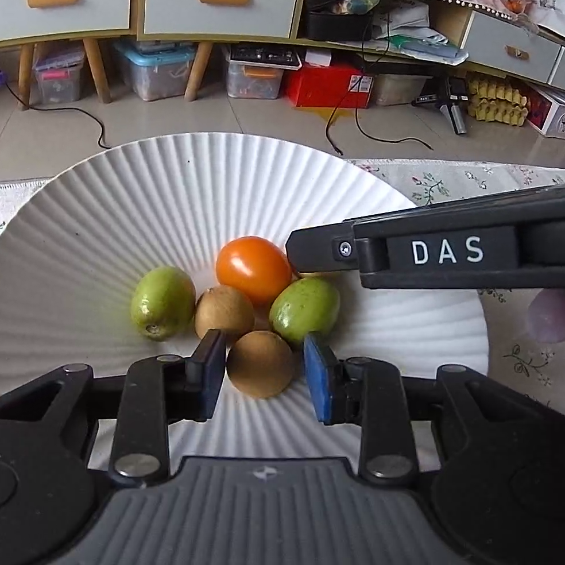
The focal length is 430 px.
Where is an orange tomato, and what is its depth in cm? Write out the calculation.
Position in the image: (252, 266)
Endpoints: (224, 245), (281, 291)
Size in the image = sqrt((281 - 224)^2 + (291 - 245)^2) = 73 px
Physical size ≈ 3.3 cm
Depth = focal length * physical size / size in the image = 430 * 3.3 / 73 = 19.4 cm
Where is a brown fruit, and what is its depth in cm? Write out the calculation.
Position in the image: (260, 364)
Endpoints: (236, 340), (285, 390)
Size in the image = sqrt((285 - 236)^2 + (390 - 340)^2) = 70 px
Physical size ≈ 2.7 cm
Depth = focal length * physical size / size in the image = 430 * 2.7 / 70 = 16.6 cm
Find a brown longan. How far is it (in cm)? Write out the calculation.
Position in the image: (223, 312)
Endpoints: (196, 310), (254, 311)
Size in the image = sqrt((254 - 196)^2 + (311 - 310)^2) = 58 px
Physical size ≈ 2.4 cm
Depth = focal length * physical size / size in the image = 430 * 2.4 / 58 = 17.8 cm
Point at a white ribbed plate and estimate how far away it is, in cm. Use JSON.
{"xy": [94, 216], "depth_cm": 19.2}
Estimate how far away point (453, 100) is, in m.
1.16
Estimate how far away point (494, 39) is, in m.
1.07
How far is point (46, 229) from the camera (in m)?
0.17
